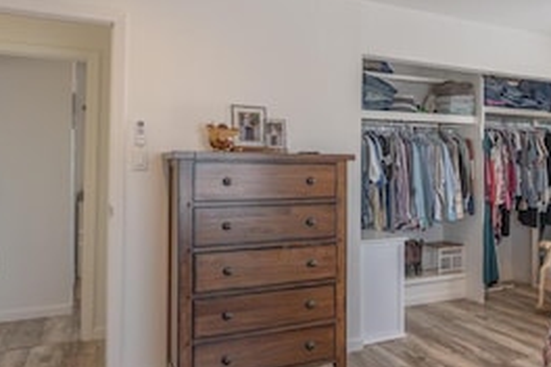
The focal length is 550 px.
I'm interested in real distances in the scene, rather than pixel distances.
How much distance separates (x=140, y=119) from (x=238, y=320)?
1195 mm

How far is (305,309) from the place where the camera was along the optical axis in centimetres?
304

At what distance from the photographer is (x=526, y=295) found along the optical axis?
4.64 metres

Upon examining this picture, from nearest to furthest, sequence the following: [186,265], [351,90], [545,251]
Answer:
[186,265] → [351,90] → [545,251]

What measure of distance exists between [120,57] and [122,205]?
0.78 m

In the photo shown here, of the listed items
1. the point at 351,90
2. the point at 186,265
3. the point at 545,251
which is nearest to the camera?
the point at 186,265

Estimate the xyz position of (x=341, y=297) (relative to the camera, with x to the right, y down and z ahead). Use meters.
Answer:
(0.39, 0.63, 3.09)

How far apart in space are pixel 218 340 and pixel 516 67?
3048 millimetres

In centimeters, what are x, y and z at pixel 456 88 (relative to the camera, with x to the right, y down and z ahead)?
(151, -79, 435)

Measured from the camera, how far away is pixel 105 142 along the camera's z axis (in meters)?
4.07

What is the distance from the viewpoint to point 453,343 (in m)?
3.60

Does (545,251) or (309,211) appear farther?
(545,251)

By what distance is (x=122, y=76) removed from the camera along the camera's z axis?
3217 mm

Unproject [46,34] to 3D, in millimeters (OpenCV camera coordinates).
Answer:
(-1396, -990, 4119)

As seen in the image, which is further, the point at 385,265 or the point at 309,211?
the point at 385,265

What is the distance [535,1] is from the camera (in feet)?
11.0

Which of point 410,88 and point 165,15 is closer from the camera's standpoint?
point 165,15

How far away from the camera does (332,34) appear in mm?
3571

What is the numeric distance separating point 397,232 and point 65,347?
8.13 ft

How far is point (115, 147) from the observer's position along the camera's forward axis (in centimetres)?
324

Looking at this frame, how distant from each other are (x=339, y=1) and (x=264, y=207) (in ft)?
5.01

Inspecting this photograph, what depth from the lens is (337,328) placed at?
10.1 ft

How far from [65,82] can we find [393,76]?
253 cm
